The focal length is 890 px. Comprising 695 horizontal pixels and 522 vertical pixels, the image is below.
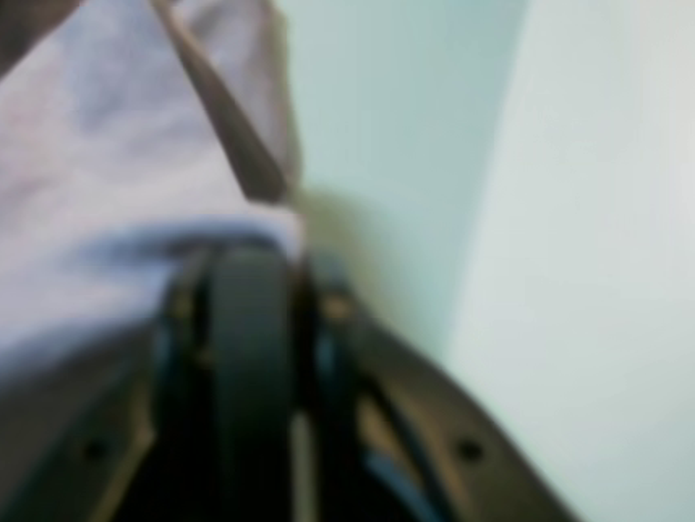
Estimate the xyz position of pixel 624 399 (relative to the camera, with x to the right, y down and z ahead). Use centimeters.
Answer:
(8.4, 4.3, 27.3)

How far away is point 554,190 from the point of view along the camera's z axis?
12.12 inches

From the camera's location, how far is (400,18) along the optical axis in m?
0.33

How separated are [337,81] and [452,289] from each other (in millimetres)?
84

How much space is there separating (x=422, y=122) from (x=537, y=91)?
0.05 metres

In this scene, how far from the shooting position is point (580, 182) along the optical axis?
31.2 cm

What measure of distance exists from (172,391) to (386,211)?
0.20 metres

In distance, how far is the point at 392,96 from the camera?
31.3 cm

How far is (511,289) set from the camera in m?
0.28

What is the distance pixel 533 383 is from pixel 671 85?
0.455 ft

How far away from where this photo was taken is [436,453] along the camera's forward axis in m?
0.08

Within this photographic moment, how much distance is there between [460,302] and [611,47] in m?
0.13

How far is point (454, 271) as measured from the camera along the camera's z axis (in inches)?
11.15

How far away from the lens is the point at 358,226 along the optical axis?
28.4cm

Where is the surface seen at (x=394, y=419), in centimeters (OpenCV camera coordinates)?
(0.5, 1.6, 8.7)

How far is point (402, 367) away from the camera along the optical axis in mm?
94

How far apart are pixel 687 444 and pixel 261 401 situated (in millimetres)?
213

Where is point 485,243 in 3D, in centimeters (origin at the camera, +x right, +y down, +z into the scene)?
(4.3, -0.4, 29.1)
